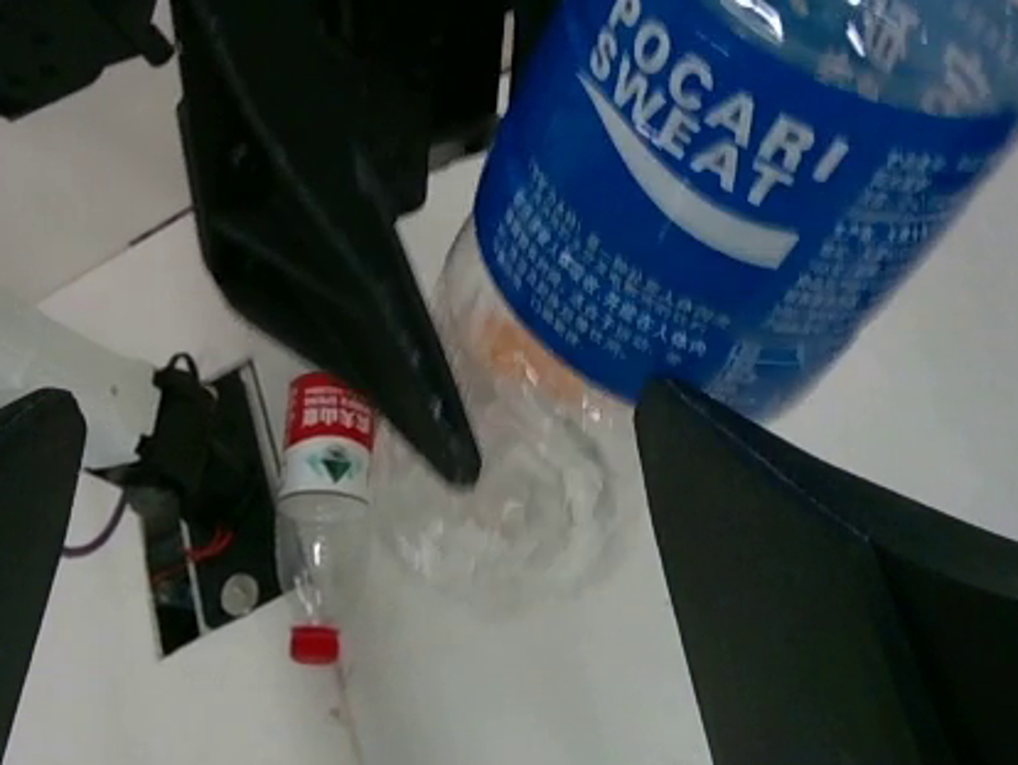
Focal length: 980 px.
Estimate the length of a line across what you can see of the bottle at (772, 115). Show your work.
Real span ≈ 6.2 cm
Endpoints: (564, 1), (956, 217)
Span in the image = √((956 − 564)² + (217 − 1)²) = 448 px
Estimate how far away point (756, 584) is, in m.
0.10
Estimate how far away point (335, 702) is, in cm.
62.4
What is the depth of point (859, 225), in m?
0.13
